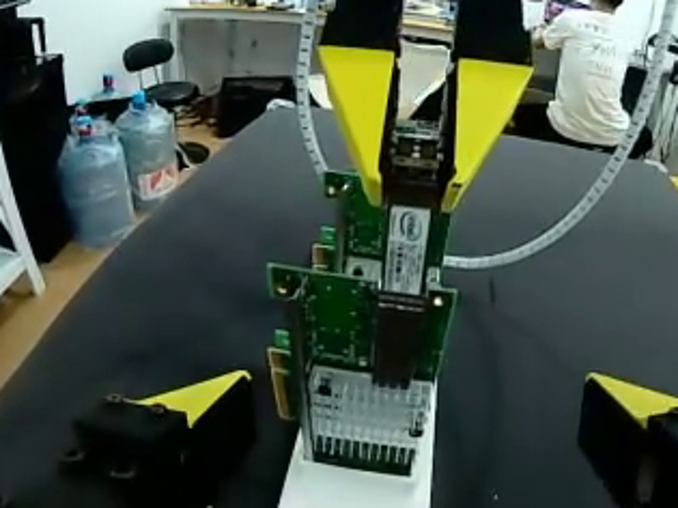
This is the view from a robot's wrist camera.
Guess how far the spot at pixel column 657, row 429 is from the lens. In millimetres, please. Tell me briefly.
About 62 millimeters from the camera.
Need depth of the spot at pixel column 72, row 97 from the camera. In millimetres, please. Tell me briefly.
About 1807 millimeters from the camera.
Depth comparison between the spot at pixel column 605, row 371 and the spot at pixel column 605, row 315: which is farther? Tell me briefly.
I think the spot at pixel column 605, row 315.
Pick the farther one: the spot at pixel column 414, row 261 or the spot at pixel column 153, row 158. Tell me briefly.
The spot at pixel column 153, row 158 is the farther one.
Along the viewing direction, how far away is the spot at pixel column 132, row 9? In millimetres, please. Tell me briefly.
Looks like 2022 millimeters.
